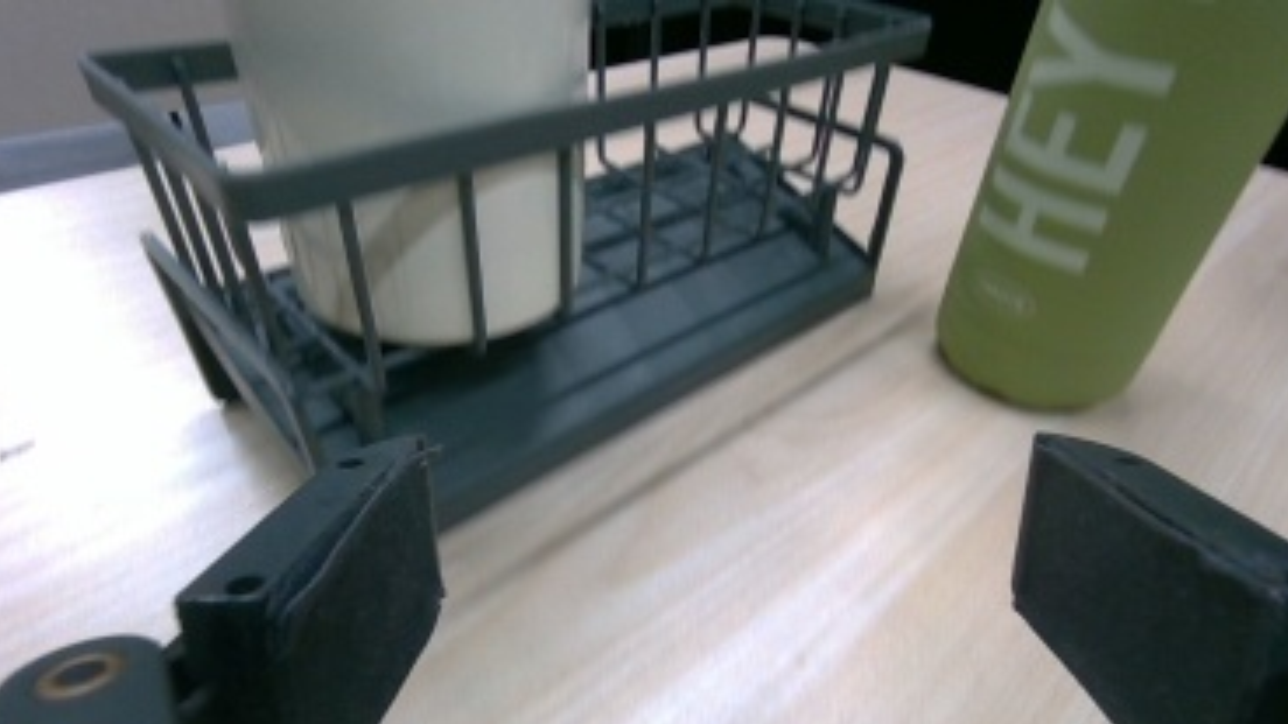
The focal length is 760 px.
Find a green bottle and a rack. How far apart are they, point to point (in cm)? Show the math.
Green bottle: at (1160, 82), depth ≈ 19.0 cm
Rack: at (523, 396), depth ≈ 22.2 cm
Difference across the image ≈ 18.4 cm
Depth difference = 22.2 - 19.0 = 3.2 cm
Total distance = √(difference across the image² + depth difference²) = √(18.4² + 3.2²) = 18.7 cm
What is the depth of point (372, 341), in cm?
16.7
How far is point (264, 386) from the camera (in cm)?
18.7
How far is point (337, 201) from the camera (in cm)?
14.0
